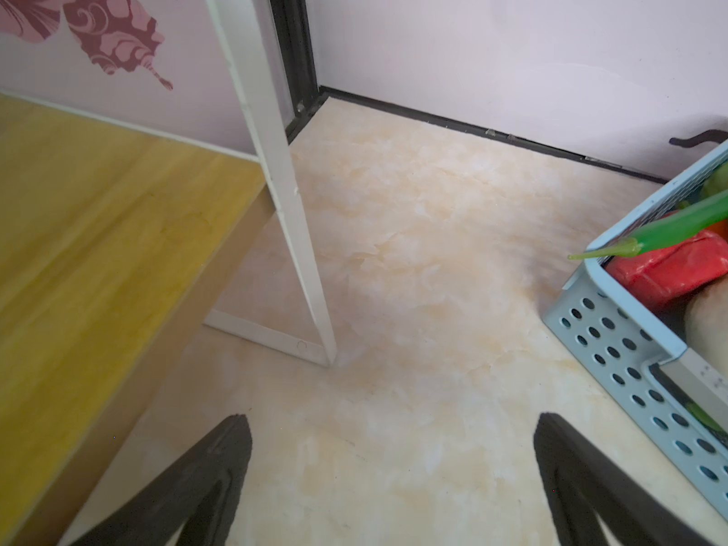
**Question:** Could you figure out which of point <56, 365> and point <66, 72> is farther away?
**Answer:** point <66, 72>

**Question:** Depth of point <283, 152> from the viewer?
**Answer:** 8.8 centimetres

**Question:** quick check: point <338, 169> or point <191, 300> closer to cam?
**Answer:** point <191, 300>

**Question:** For point <94, 374> and point <475, 224>, whose distance to the camera is larger?
**Answer:** point <475, 224>

**Question:** How far off is point <94, 374> from point <191, 300>?
**Answer:** 2.0 centimetres

